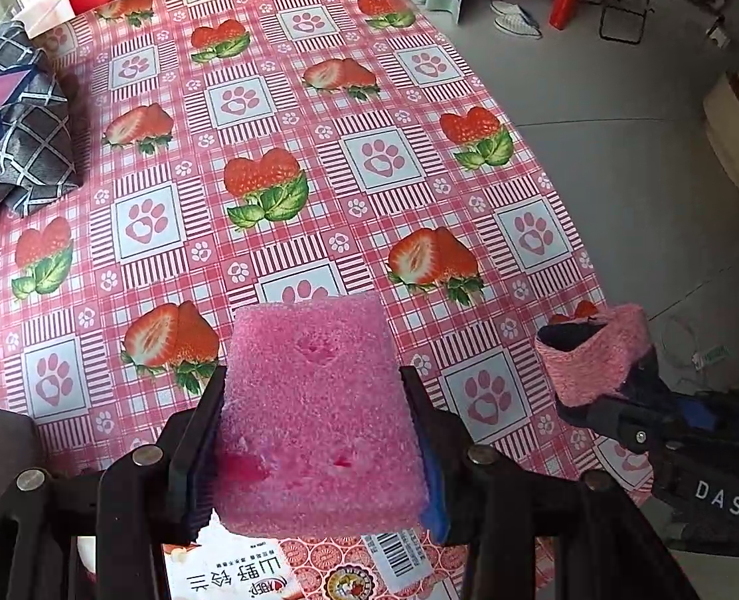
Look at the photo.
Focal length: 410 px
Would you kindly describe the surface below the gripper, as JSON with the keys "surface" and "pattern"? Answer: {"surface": "table with a tablecloth", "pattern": "pink and white checks with strawberries and paw prints"}
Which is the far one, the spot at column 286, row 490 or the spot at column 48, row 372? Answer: The spot at column 48, row 372
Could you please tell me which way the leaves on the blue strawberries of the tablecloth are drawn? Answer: The strawberries on the tablecloth are actually red, and their leaves are green and drawn beneath the fruit.
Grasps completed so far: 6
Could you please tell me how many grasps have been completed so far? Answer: So far, 6 grasps have been completed.
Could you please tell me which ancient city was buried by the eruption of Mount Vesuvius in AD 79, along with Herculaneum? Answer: Pompeii was buried by the eruption of Mount Vesuvius in AD 79, along with Herculaneum.
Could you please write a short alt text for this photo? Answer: A gripper holds a pink sponge above a table covered with a strawberry and paw-print tablecloth.
